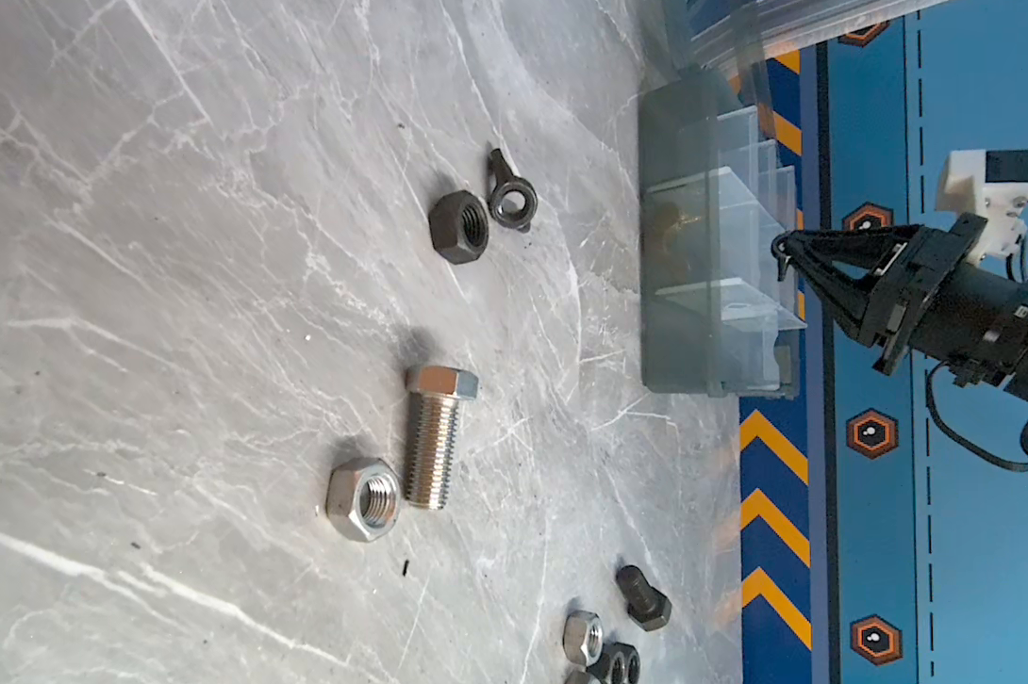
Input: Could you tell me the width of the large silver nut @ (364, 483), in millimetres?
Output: That'd be about 25 mm.
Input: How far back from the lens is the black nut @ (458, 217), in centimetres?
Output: Maybe 24.8 cm.
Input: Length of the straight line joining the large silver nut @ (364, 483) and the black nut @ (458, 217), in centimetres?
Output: I'd say 10.7 cm.
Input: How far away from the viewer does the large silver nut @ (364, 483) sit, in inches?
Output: Roughly 8.3 in from the viewpoint.
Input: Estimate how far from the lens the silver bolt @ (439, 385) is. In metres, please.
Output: 0.230 m or so.
